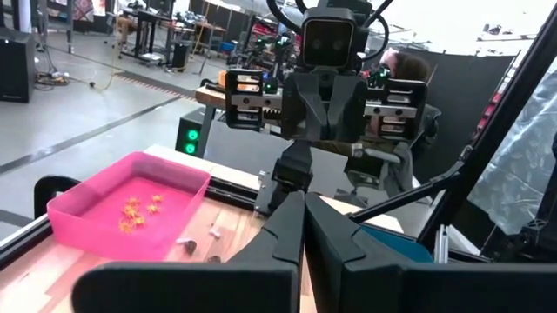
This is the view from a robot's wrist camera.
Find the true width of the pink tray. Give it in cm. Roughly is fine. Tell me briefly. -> Looks like 20cm.
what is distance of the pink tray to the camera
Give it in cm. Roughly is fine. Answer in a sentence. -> That's 41cm.
